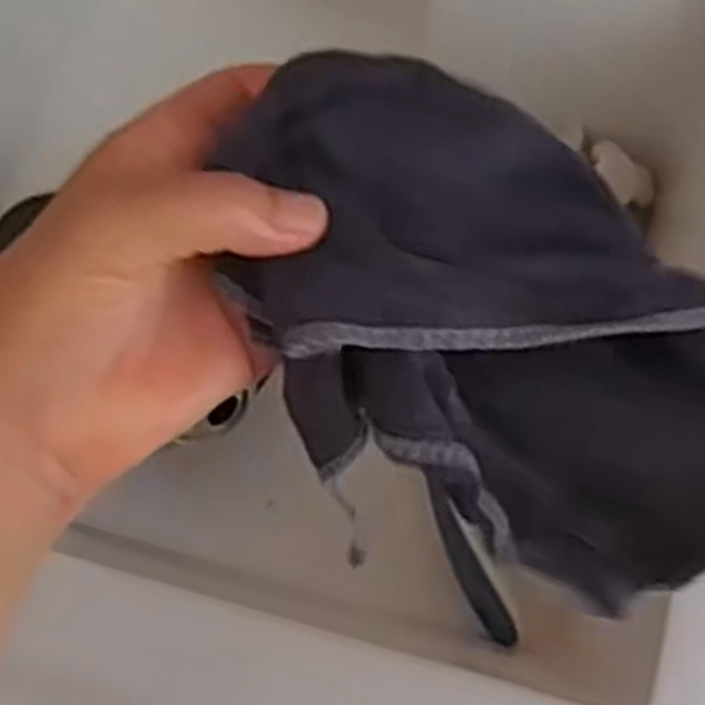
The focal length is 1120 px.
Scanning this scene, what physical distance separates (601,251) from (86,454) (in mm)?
154

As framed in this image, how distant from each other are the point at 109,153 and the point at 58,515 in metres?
0.101

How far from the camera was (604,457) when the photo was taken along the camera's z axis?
1.120 ft

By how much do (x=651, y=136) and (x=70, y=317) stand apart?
488 millimetres

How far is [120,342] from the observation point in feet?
0.968

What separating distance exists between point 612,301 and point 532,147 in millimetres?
50

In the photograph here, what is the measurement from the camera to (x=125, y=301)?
29.1 centimetres

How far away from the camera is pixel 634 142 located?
27.15 inches

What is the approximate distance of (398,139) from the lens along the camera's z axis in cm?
31.3

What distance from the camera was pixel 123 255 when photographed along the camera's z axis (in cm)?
28.6

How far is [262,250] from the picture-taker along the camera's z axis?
292 millimetres

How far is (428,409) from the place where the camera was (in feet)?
1.040

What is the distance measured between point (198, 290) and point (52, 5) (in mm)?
533

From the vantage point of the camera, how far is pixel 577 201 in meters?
0.321

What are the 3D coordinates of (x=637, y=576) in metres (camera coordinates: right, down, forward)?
(0.093, 0.072, 0.371)

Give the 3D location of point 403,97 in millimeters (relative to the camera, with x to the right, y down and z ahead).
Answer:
(15, -73, 313)

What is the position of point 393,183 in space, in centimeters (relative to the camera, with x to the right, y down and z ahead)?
(1.2, -4.8, 31.2)
